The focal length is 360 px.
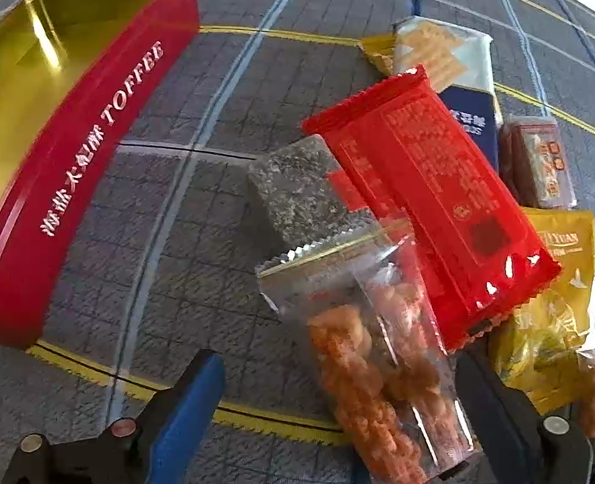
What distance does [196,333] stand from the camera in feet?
0.44

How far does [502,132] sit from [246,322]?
148mm

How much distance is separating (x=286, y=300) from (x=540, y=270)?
9.5cm

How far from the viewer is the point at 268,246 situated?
14.8cm

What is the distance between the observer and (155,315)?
0.14 meters

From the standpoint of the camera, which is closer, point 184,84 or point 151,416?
point 151,416

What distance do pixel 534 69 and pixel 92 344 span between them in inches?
13.50

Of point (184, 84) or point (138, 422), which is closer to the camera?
point (138, 422)

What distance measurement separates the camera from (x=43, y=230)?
0.409 ft

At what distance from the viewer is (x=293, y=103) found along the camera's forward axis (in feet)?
0.59

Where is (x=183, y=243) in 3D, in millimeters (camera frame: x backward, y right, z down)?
(-148, -49, 0)

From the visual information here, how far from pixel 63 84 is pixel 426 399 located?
0.28 meters

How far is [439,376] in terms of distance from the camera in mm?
107

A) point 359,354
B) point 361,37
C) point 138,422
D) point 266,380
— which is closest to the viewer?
point 138,422

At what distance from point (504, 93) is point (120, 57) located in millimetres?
234

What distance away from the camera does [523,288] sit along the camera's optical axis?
0.11 m

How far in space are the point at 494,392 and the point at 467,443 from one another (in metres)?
0.04

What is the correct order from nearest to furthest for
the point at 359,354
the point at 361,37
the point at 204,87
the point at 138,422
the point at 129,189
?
1. the point at 138,422
2. the point at 359,354
3. the point at 129,189
4. the point at 204,87
5. the point at 361,37

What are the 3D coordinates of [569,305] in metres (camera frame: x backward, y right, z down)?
(-0.115, 0.113, 0.026)

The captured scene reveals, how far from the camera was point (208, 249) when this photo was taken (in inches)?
5.80

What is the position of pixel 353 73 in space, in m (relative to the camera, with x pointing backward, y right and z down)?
(-0.194, 0.031, -0.101)

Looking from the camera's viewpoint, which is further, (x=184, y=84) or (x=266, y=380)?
(x=184, y=84)

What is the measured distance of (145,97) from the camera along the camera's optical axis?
17.9cm
